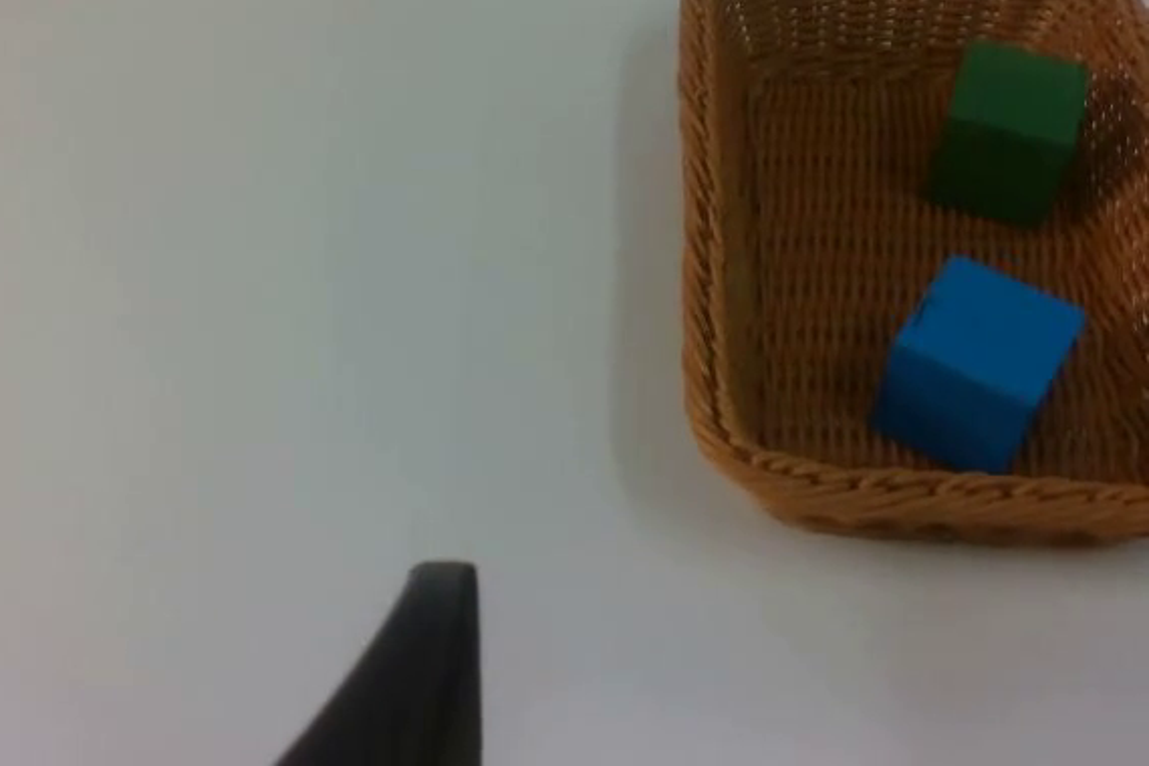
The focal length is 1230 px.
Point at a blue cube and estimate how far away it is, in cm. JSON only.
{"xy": [976, 357], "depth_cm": 41.4}
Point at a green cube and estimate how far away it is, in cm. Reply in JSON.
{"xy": [1008, 142], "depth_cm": 48.9}
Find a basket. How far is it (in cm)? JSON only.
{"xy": [819, 41], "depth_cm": 57.5}
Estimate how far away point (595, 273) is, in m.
0.520
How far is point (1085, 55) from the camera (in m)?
0.543
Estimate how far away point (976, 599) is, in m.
0.424
